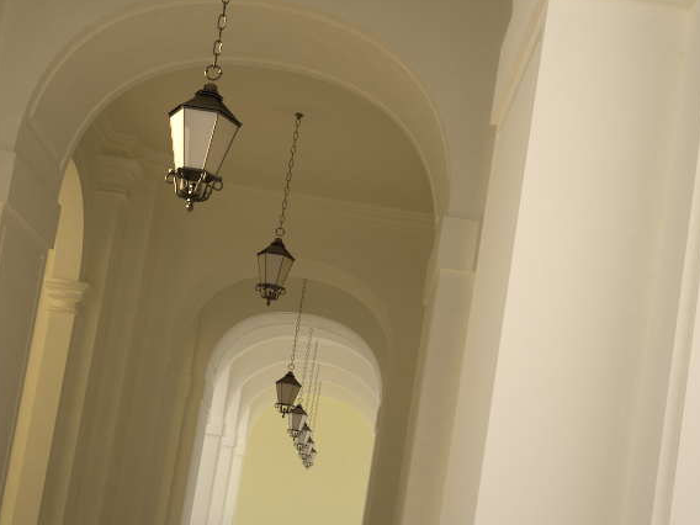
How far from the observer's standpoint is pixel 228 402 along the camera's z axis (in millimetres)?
30563

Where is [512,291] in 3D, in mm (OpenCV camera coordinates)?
(620, 115, 4183)

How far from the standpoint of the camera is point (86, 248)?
15.5 meters

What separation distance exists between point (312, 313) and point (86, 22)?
1310cm

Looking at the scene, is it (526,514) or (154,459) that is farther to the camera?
(154,459)

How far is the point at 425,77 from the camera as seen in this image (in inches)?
364

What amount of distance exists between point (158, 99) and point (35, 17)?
17.5 ft

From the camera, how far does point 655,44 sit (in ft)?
14.5

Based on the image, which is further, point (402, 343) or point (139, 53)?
point (402, 343)

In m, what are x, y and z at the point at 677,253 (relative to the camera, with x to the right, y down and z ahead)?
(1.17, -0.03, 3.96)

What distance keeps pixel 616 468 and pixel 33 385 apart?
12599 mm

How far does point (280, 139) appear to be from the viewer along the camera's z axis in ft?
50.6

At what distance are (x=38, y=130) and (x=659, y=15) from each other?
647 cm

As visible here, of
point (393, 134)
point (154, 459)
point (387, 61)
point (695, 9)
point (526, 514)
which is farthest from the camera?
point (154, 459)

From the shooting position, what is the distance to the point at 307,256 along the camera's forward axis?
57.8 feet

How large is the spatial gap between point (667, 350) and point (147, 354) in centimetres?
1407

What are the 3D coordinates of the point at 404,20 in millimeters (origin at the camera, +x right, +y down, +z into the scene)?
(448, -1968, 9363)

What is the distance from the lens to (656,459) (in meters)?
3.71

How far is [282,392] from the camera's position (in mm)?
19817

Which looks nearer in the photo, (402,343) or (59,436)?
(59,436)

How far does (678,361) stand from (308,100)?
1057cm

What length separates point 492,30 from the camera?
30.7 feet

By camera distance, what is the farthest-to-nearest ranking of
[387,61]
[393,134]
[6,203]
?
[393,134] → [387,61] → [6,203]
